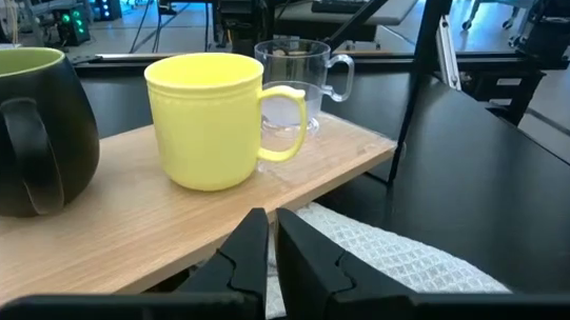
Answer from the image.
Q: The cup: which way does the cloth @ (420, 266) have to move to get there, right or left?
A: left
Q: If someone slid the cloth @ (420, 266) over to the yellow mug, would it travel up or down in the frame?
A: up
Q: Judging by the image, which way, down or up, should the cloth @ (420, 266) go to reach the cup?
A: up
